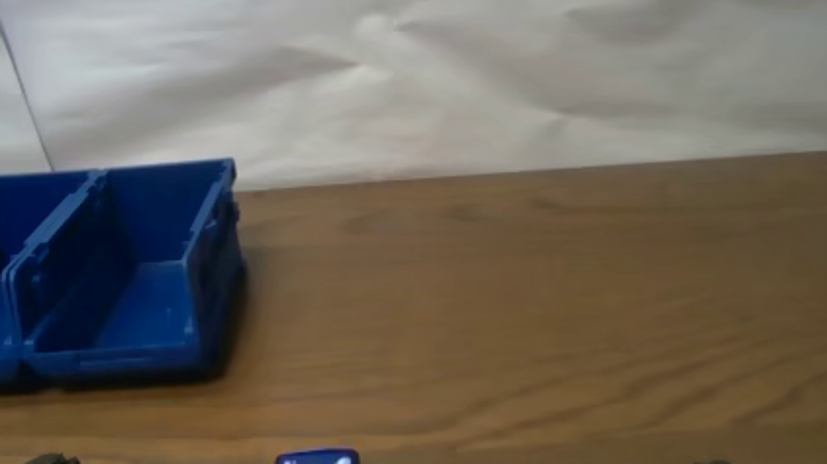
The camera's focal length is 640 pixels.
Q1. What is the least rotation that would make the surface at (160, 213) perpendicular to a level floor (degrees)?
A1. 1°

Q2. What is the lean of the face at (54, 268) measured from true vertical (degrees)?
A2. 2°

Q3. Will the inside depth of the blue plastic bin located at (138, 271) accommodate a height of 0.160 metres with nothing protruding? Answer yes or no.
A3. No

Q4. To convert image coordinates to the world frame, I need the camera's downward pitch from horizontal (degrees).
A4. 28°

